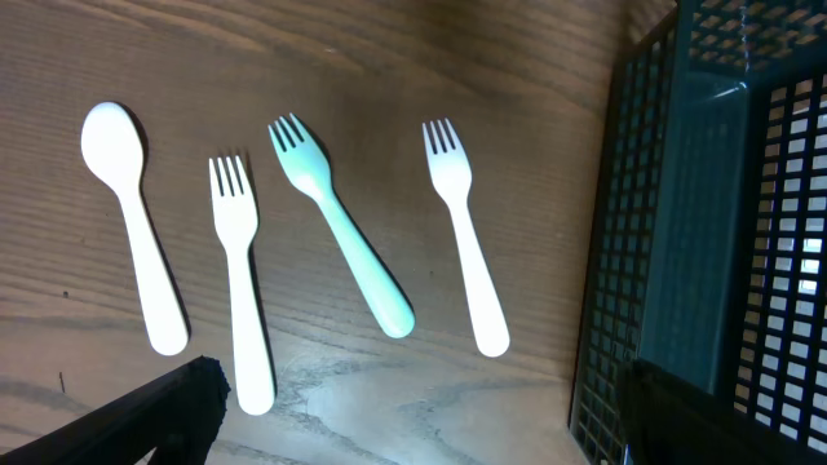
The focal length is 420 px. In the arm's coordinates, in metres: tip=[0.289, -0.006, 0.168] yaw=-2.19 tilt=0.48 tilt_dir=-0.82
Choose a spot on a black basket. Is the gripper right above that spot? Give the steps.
Black basket: at (704, 299)
Going straight down, the gripper lands at: (386, 289)
Error right in the image ≈ 0.221 m
Error up in the image ≈ -0.006 m
Image right, in the arm's axes = (cos(yaw), sin(yaw)) = (cos(-2.19), sin(-2.19)) = (-0.580, -0.814)
Image up, in the arm's axes = (-sin(yaw), cos(yaw)) = (0.814, -0.580)
Move = error right · image right + error up · image up = 0.221 · (-0.580, -0.814) + (-0.006) · (0.814, -0.580) = (-0.133, -0.176) m
Target = tip + move = (0.289, -0.006) + (-0.133, -0.176) = (0.156, -0.182) m
Distance to move = √((-0.133)² + (-0.176)²) = 0.221 m
Lined up (within 0.02 m)? 0.221 ≥ 0.02, so no
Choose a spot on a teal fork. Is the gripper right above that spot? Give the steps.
Teal fork: at (300, 154)
Going straight down, the gripper lands at: (386, 289)
Error right in the image ≈ -0.054 m
Error up in the image ≈ 0.084 m
Image right, in the arm's axes = (cos(yaw), sin(yaw)) = (cos(-2.19), sin(-2.19)) = (-0.580, -0.814)
Image up, in the arm's axes = (-sin(yaw), cos(yaw)) = (0.814, -0.580)
Move = error right · image right + error up · image up = -0.054 · (-0.580, -0.814) + 0.084 · (0.814, -0.580) = (0.100, -0.005) m
Target = tip + move = (0.289, -0.006) + (0.100, -0.005) = (0.389, -0.011) m
Distance to move = √(0.100² + (-0.005)²) = 0.100 m
Lined up (within 0.02 m)? 0.100 ≥ 0.02, so no
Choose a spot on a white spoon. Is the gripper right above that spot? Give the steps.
White spoon: at (110, 141)
Going straight down, the gripper lands at: (386, 289)
Error right in the image ≈ -0.170 m
Error up in the image ≈ 0.090 m
Image right, in the arm's axes = (cos(yaw), sin(yaw)) = (cos(-2.19), sin(-2.19)) = (-0.580, -0.814)
Image up, in the arm's axes = (-sin(yaw), cos(yaw)) = (0.814, -0.580)
Move = error right · image right + error up · image up = -0.170 · (-0.580, -0.814) + 0.090 · (0.814, -0.580) = (0.172, 0.086) m
Target = tip + move = (0.289, -0.006) + (0.172, 0.086) = (0.461, 0.080) m
Distance to move = √(0.172² + 0.086²) = 0.192 m
Lined up (within 0.02 m)? 0.192 ≥ 0.02, so no
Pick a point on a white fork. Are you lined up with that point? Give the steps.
White fork: at (234, 202)
Going straight down, the gripper lands at: (386, 289)
Error right in the image ≈ -0.095 m
Error up in the image ≈ 0.054 m
Image right, in the arm's axes = (cos(yaw), sin(yaw)) = (cos(-2.19), sin(-2.19)) = (-0.580, -0.814)
Image up, in the arm's axes = (-sin(yaw), cos(yaw)) = (0.814, -0.580)
Move = error right · image right + error up · image up = -0.095 · (-0.580, -0.814) + 0.054 · (0.814, -0.580) = (0.099, 0.046) m
Target = tip + move = (0.289, -0.006) + (0.099, 0.046) = (0.388, 0.040) m
Distance to move = √(0.099² + 0.046²) = 0.109 m
Lined up (within 0.02 m)? 0.109 ≥ 0.02, so no
